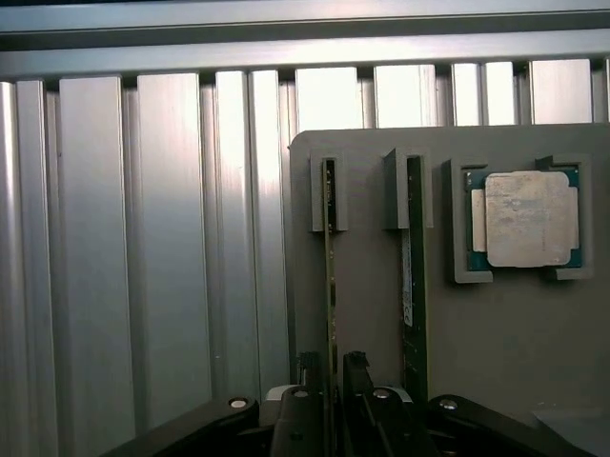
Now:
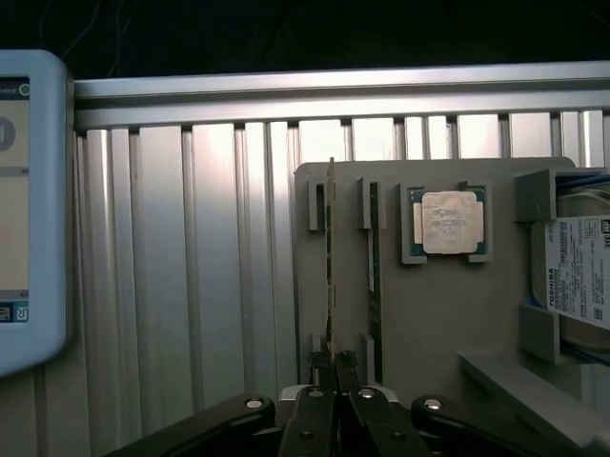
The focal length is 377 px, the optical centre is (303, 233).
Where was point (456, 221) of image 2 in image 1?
[537, 217]
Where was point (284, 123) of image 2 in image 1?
[274, 72]
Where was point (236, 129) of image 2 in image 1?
[203, 82]
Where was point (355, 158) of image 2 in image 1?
[378, 124]
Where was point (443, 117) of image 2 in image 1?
[509, 64]
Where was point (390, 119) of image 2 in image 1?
[430, 67]
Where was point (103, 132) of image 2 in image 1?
[5, 86]
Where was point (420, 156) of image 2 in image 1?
[475, 121]
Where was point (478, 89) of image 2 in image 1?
[561, 24]
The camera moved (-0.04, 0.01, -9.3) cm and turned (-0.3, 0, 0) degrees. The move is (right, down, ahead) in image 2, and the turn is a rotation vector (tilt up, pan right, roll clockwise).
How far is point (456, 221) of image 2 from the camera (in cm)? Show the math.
Match in image 1: (537, 217)
Lens distortion: small
With the camera's turn undone = (537, 217) rotated by (0.3, 0, 0) degrees = (537, 215)
Disparity in x = 537 - 456 = 81 px
Pixels from centre = 537 - 303 = 234 px
Depth = (focal length × move right - pixels from centre × move ahead) / disparity = (377 × (-0.04) - 234 × (-9.3)) / 81 = (-15.08 - (-2176.2)) / 81 = 2161.12 / 81 = 26.7 cm
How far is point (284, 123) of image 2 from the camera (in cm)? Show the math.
Match in image 1: (274, 72)
Lens distortion: small
With the camera's turn undone = (274, 72) rotated by (0.3, 0, 0) degrees = (274, 70)
Disparity in y = 70 - 123 = -53 px
Pixels from centre = 70 - 233 = -163 px
Depth = (focal length × move down - pixels from centre × move ahead) / disparity = (377 × 0.01 - (-163) × (-9.3)) / (-53) = (3.77 - 1515.9) / (-53) = -1512.13 / (-53) = 28.5 cm
